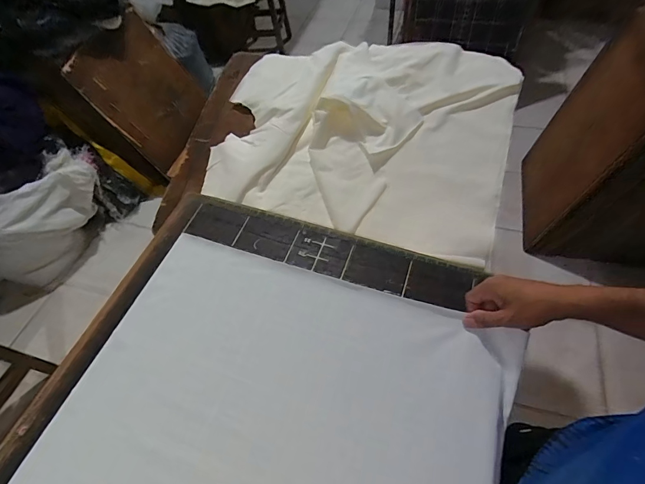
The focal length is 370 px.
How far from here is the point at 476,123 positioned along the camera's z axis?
0.88 meters

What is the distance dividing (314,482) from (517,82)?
3.076 feet

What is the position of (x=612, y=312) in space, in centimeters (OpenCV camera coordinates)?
(34.2, 8.3, 43.4)

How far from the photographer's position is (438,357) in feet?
1.72

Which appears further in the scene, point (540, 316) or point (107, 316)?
point (107, 316)

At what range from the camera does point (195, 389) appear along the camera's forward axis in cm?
51.5

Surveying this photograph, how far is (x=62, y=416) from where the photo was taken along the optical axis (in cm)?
49.7

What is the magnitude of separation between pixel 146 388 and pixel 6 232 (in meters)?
1.56

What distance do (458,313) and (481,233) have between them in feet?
1.02

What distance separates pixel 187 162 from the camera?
1003 millimetres

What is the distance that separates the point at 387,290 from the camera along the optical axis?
57.6 cm

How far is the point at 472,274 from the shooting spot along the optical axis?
583 millimetres

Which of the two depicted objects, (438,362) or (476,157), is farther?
(476,157)

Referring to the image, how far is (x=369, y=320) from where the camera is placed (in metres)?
0.55

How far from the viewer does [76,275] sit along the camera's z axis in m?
1.84

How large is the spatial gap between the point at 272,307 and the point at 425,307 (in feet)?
0.76

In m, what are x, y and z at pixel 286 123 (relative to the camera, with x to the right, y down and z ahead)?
(-0.093, -0.307, 0.955)

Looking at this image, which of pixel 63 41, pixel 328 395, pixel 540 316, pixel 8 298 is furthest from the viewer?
pixel 8 298

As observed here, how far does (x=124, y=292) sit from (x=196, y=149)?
53.2 centimetres

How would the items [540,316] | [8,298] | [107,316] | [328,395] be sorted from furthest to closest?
[8,298]
[107,316]
[328,395]
[540,316]

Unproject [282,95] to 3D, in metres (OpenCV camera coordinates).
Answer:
(-0.114, -0.412, 1.039)

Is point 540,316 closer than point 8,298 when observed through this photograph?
Yes

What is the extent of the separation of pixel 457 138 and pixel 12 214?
180.6 centimetres
